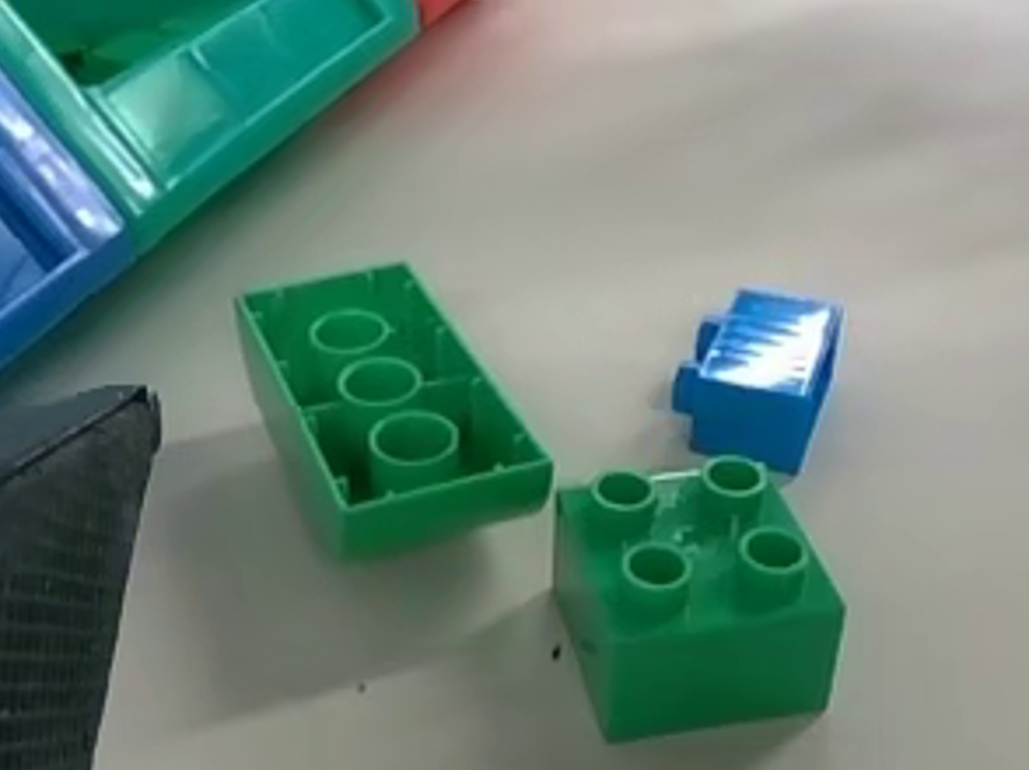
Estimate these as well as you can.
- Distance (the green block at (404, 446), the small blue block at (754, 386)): 6.0 cm
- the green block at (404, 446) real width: 3.3 cm
